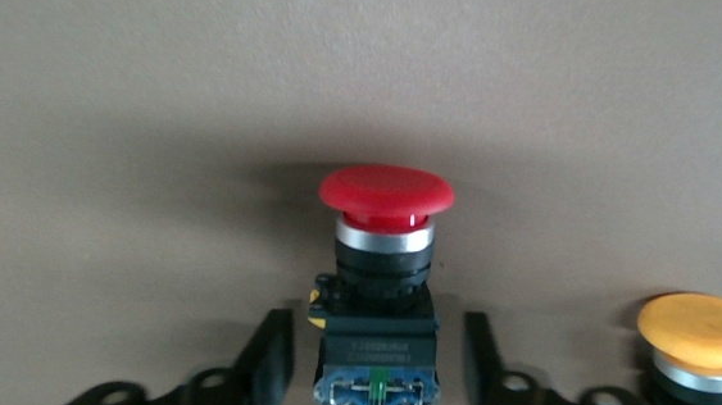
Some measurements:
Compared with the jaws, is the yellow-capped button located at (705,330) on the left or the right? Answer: right
